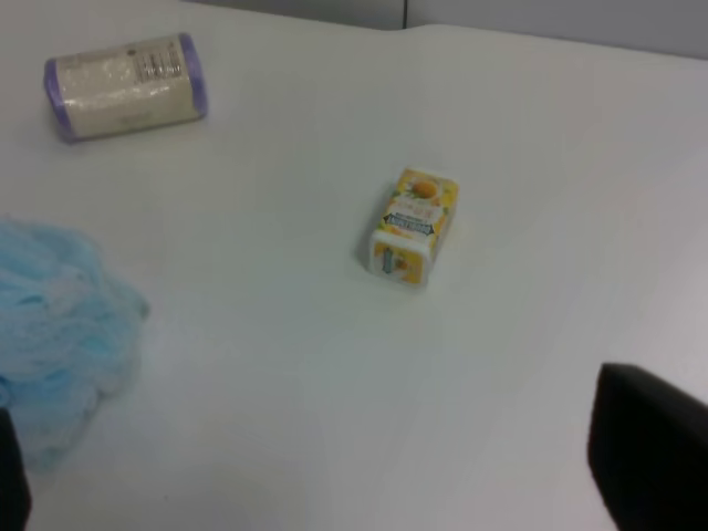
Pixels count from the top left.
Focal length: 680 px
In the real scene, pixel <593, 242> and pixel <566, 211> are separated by 3 centimeters, point to point.
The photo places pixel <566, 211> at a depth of 49 centimeters.
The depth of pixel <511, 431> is 39 centimeters.
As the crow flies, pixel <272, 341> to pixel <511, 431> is 15 centimeters.
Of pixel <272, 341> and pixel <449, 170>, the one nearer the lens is pixel <272, 341>.
